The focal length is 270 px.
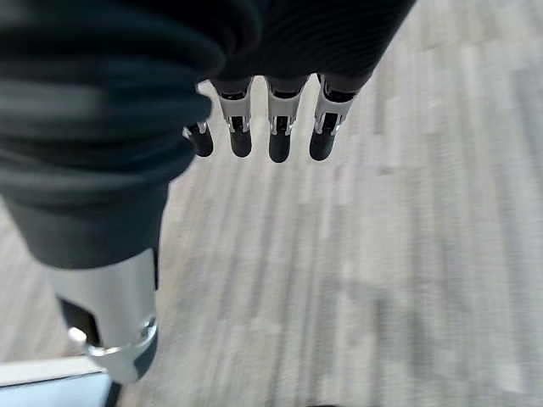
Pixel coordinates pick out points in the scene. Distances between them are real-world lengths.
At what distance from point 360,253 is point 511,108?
0.526 meters

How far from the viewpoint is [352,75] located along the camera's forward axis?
0.082 meters

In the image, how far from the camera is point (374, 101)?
778 millimetres

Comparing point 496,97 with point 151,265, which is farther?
point 496,97

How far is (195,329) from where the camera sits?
700 mm

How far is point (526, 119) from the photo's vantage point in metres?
0.644

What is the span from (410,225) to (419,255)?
2.89 inches

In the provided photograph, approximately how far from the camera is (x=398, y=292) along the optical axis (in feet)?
1.949

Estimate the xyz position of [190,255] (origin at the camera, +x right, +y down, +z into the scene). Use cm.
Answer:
(-19.5, 11.9, 78.0)

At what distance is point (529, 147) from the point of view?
2.038 ft

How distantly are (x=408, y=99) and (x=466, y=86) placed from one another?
0.143 m

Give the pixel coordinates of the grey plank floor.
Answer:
(406, 255)

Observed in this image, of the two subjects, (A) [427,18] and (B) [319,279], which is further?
(A) [427,18]

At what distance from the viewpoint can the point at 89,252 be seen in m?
0.052

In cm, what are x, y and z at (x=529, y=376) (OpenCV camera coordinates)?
(50.7, 30.1, 48.4)

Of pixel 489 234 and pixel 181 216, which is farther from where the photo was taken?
pixel 181 216

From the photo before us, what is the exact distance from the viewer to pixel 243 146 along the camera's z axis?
189 millimetres

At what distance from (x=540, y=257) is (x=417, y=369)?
34.1cm
